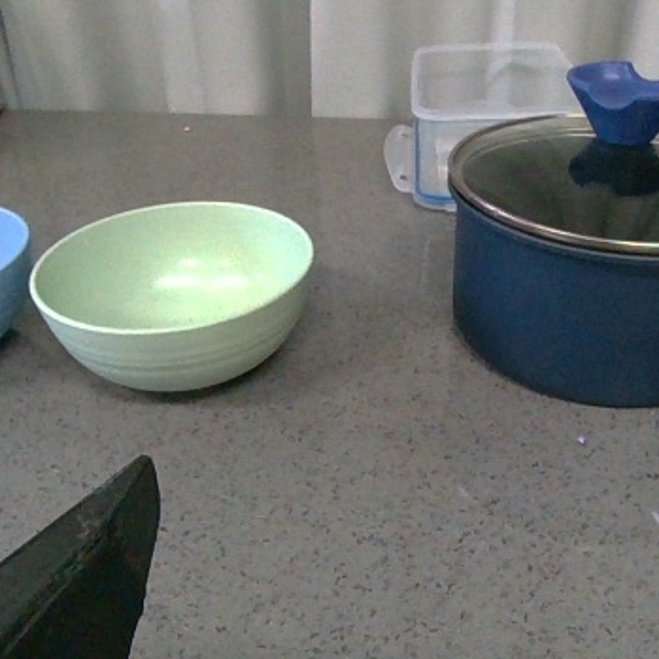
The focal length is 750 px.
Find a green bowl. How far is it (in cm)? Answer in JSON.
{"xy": [170, 299], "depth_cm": 41.7}
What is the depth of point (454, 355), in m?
0.39
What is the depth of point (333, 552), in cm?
28.2
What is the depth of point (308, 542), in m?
0.28
